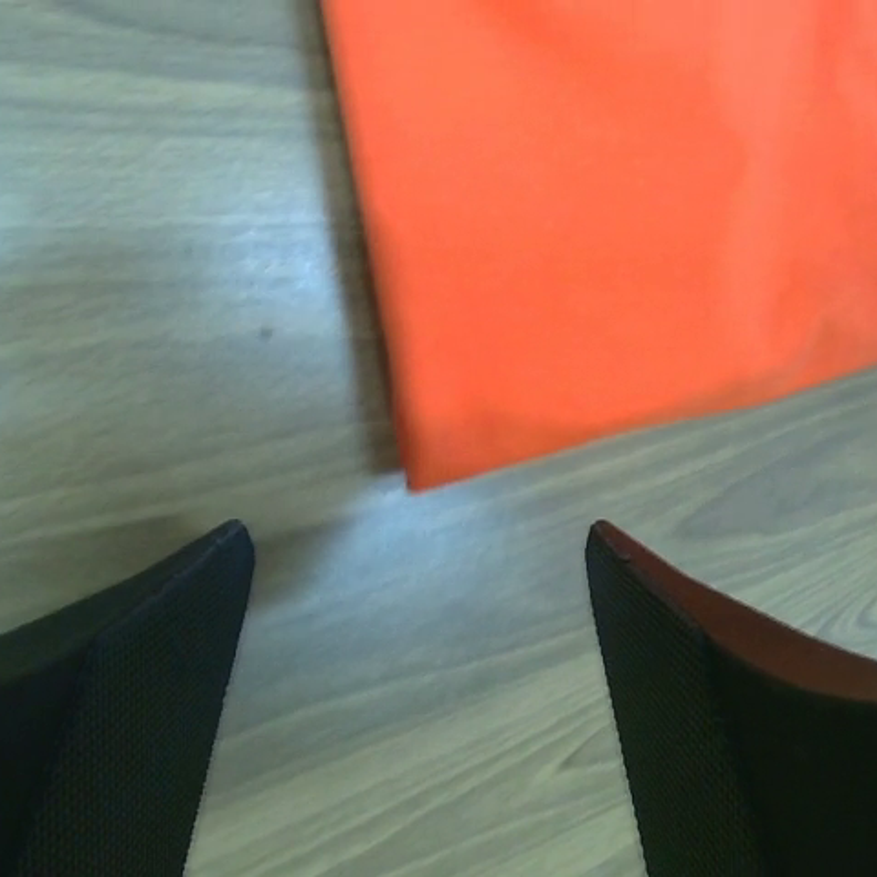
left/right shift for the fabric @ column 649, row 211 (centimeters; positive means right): +6.4
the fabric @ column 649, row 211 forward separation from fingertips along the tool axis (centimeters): 10.0
